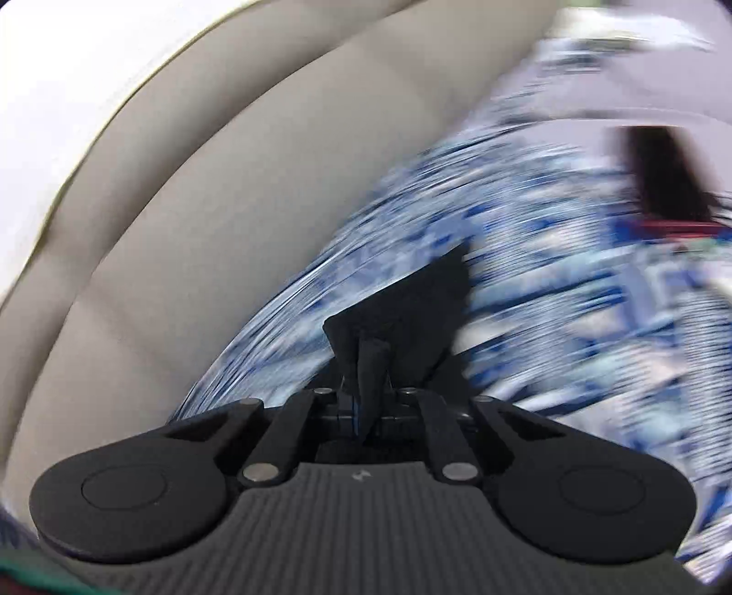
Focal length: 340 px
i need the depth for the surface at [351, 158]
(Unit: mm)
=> Relative to the camera, the surface at [351, 158] sits at a depth of 481 millimetres.
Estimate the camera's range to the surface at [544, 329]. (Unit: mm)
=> The distance between the camera and the surface at [544, 329] comes out to 179 millimetres.
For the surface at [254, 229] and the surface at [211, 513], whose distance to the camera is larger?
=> Given the surface at [254, 229] and the surface at [211, 513], the farther one from the lens is the surface at [254, 229].
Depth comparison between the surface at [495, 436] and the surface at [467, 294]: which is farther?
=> Between the surface at [495, 436] and the surface at [467, 294], the greater distance from the camera belongs to the surface at [467, 294].
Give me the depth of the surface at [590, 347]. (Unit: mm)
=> Along the camera's viewing axis, the surface at [590, 347] is 152 millimetres out.
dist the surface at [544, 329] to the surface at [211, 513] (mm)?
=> The surface at [544, 329] and the surface at [211, 513] sit about 188 millimetres from each other.
